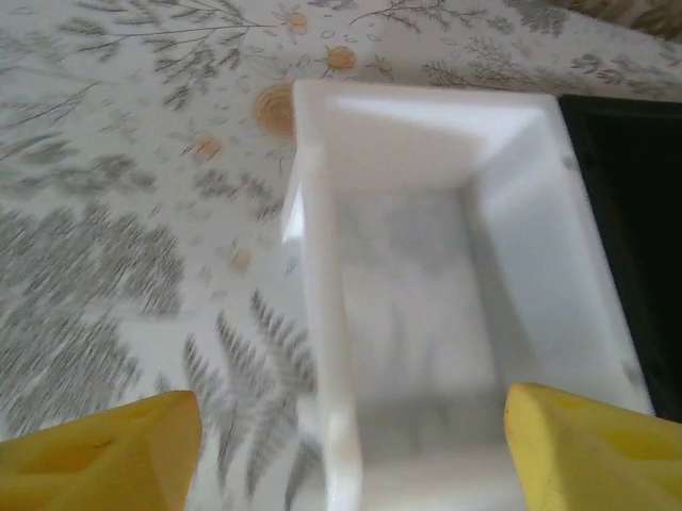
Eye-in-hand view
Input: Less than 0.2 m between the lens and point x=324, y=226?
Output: Yes
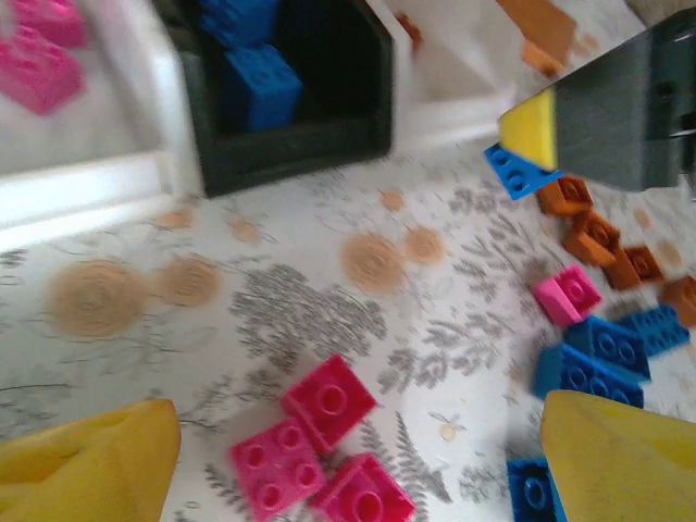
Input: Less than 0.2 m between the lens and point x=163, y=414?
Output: Yes
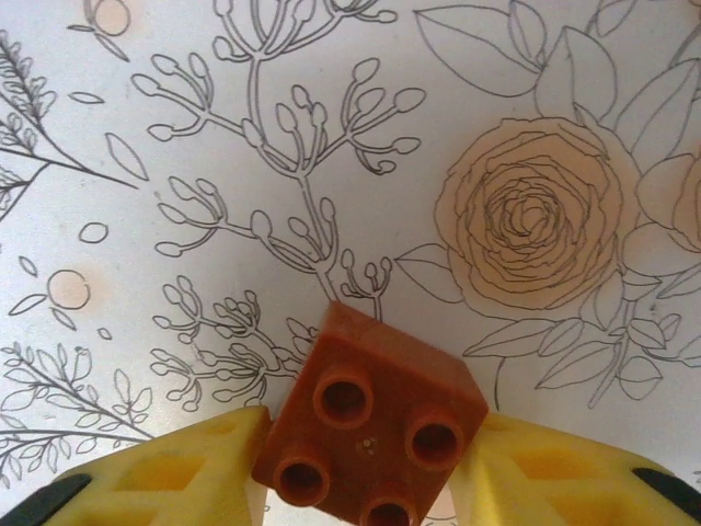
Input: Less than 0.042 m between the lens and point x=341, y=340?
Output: No
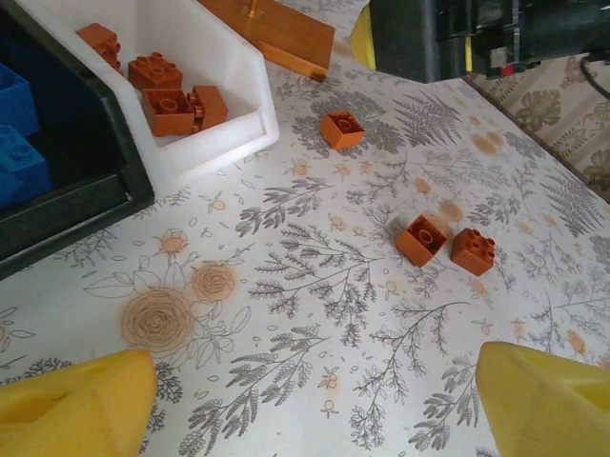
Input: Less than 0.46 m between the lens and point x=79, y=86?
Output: Yes
